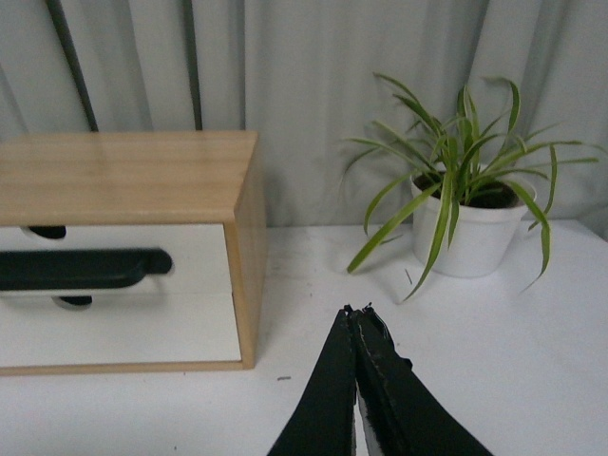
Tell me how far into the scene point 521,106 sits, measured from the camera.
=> 59.6cm
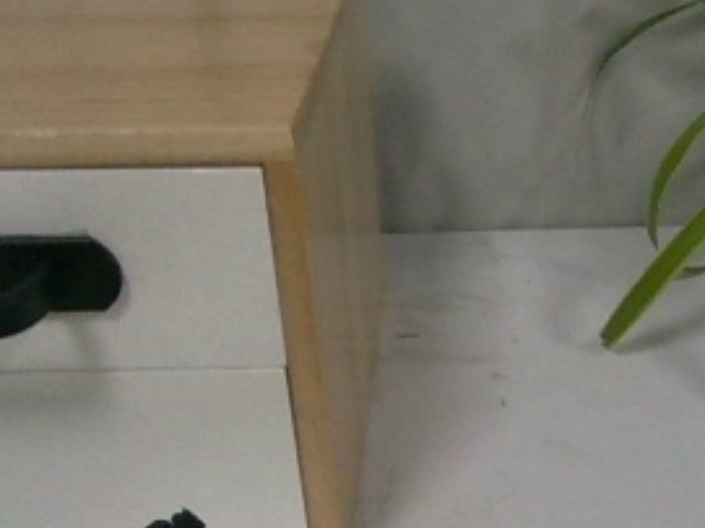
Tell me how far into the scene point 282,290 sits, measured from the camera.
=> 36.4cm
